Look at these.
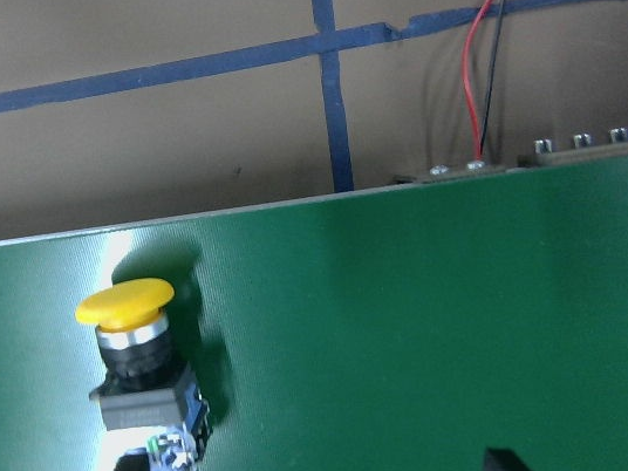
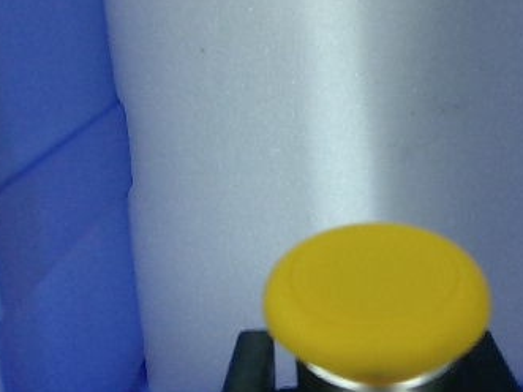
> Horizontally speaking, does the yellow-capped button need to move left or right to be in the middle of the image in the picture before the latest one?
right
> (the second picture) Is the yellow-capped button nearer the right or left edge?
right
